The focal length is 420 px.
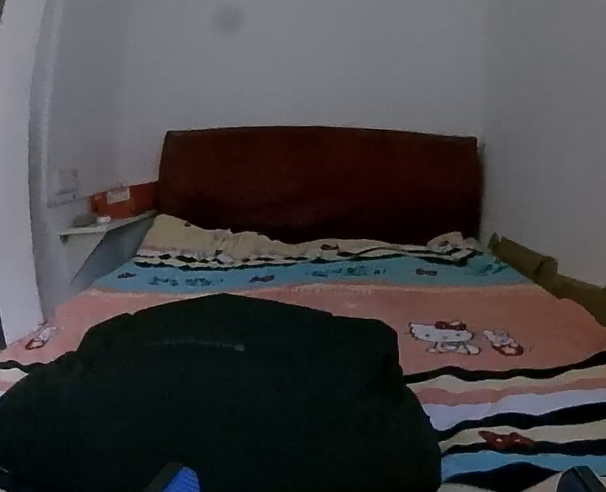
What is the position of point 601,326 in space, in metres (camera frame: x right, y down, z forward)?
(0.710, 0.161, 0.817)

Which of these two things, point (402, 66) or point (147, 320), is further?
point (402, 66)

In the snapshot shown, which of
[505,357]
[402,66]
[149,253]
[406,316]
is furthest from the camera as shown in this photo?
[402,66]

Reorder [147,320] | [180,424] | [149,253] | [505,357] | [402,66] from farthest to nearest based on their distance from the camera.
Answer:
[402,66], [149,253], [505,357], [147,320], [180,424]

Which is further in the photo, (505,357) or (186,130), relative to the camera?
(186,130)

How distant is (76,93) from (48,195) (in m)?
0.465

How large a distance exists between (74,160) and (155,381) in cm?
160.6

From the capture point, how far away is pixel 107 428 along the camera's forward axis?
35.4cm

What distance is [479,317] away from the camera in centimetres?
101.4

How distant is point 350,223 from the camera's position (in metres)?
1.895

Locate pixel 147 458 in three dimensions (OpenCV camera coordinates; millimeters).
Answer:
(-156, 187, 344)

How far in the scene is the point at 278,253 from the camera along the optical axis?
169.5cm

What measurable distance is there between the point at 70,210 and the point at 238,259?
802 mm

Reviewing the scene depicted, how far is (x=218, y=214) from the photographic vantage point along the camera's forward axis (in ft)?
6.278

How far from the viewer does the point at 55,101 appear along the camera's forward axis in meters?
1.444

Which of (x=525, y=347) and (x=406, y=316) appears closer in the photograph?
(x=525, y=347)

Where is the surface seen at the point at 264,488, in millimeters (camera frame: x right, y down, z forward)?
(-42, 215, 337)

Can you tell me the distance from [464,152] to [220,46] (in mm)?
1316

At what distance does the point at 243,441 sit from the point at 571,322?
2.940 feet

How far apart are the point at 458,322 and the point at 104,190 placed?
1.724m

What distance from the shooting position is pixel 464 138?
190.5 centimetres

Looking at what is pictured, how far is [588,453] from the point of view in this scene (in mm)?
426

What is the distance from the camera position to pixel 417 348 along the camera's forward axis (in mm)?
836
